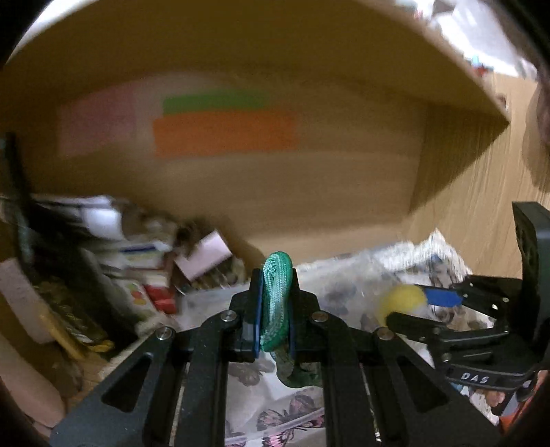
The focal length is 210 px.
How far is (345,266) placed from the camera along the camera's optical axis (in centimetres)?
36.2

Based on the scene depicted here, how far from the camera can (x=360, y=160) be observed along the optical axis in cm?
35.3

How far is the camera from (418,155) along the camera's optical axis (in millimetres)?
384

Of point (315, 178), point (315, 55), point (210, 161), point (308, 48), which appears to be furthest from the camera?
point (315, 178)

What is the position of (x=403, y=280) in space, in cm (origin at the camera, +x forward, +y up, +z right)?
(31.0, -10.4, 22.7)

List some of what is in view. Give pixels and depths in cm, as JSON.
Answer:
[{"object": "green knitted glove", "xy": [276, 299], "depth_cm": 9.2}]

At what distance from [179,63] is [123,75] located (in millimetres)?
81

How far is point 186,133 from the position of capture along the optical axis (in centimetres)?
25.4

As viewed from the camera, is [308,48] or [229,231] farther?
[229,231]

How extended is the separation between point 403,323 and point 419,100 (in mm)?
434

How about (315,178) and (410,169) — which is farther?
(410,169)

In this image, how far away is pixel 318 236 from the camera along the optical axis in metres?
0.404

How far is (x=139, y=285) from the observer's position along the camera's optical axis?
202 mm

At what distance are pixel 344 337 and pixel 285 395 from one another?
0.608 feet

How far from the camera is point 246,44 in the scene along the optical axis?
5.73 inches

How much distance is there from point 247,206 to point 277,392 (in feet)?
0.881

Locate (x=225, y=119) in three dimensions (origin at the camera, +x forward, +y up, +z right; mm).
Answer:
(261, 141, -68)

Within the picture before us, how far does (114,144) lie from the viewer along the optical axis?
0.222m
